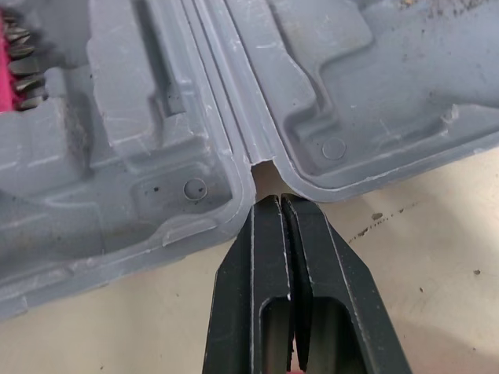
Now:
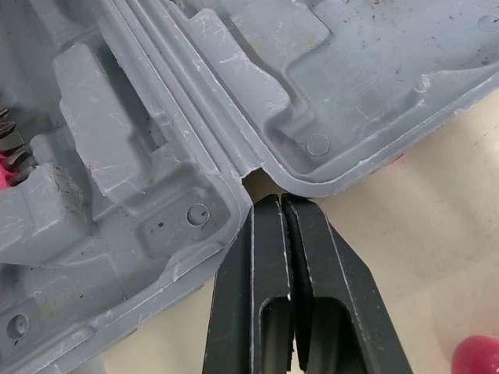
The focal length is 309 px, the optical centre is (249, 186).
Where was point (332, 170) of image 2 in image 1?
moved
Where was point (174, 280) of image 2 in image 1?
moved
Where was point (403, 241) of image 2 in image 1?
hidden
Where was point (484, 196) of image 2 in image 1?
hidden
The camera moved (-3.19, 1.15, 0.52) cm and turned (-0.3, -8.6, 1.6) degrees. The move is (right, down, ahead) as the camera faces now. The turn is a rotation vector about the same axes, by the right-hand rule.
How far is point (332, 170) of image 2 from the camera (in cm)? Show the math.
Match in image 1: it moved, so can't triangulate
Estimated depth ≈ 8.8 cm
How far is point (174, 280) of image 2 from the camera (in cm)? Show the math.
Match in image 1: it moved, so can't triangulate
Estimated depth ≈ 8.4 cm
